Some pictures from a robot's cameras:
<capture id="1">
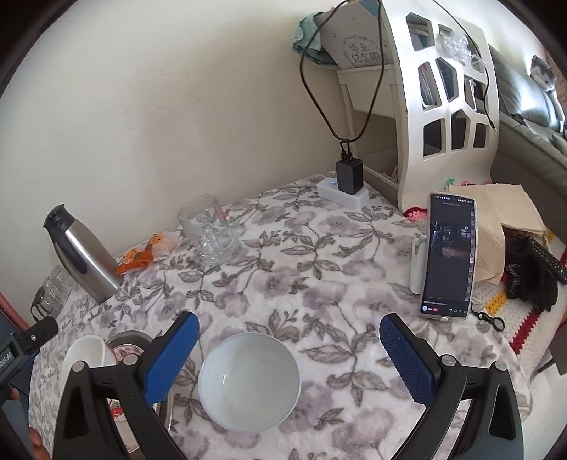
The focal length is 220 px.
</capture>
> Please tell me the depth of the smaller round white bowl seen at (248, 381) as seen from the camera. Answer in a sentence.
In this image, the depth of the smaller round white bowl seen at (248, 381) is roughly 22.0 cm.
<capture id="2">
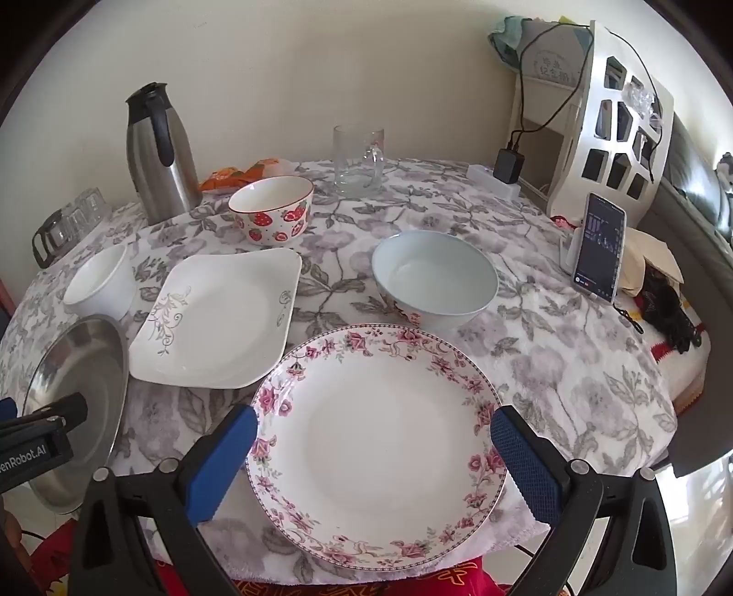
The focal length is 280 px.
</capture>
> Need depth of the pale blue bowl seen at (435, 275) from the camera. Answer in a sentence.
From where the picture was taken, the pale blue bowl seen at (435, 275) is about 27.5 cm away.
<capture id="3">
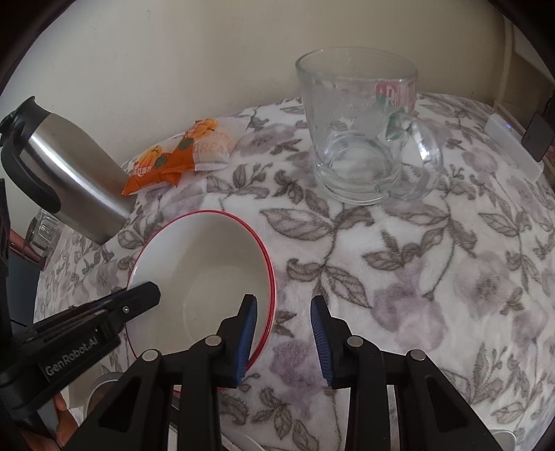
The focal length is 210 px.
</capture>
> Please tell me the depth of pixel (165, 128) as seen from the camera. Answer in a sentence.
The depth at pixel (165, 128) is 32.8 cm.
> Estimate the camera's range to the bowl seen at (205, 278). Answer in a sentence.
The bowl seen at (205, 278) is at a depth of 17.5 cm.
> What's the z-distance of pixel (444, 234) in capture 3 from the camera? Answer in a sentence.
Relative to the camera, pixel (444, 234) in capture 3 sits at a depth of 14.0 cm.
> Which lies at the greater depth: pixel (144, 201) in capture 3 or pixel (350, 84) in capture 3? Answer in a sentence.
Of pixel (144, 201) in capture 3 and pixel (350, 84) in capture 3, the camera is farther from pixel (144, 201) in capture 3.
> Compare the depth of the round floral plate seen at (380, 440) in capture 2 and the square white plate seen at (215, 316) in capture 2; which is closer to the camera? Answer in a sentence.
Between the round floral plate seen at (380, 440) in capture 2 and the square white plate seen at (215, 316) in capture 2, the one that comes first in depth is the round floral plate.
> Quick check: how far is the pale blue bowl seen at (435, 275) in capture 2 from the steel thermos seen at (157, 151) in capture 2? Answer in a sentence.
The Euclidean distance from the pale blue bowl seen at (435, 275) in capture 2 to the steel thermos seen at (157, 151) in capture 2 measures 44.5 cm.
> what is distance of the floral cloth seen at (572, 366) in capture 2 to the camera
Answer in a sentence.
From the lens, the floral cloth seen at (572, 366) in capture 2 is about 23.4 cm away.
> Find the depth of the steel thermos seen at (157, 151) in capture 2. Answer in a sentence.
The steel thermos seen at (157, 151) in capture 2 sits 27.4 cm from the camera.
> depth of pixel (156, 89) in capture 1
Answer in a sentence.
Pixel (156, 89) in capture 1 has a depth from the camera of 35.3 cm.
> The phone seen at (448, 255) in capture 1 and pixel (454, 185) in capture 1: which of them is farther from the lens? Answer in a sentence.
Of the pair the phone seen at (448, 255) in capture 1 and pixel (454, 185) in capture 1, the one farther out is pixel (454, 185) in capture 1.
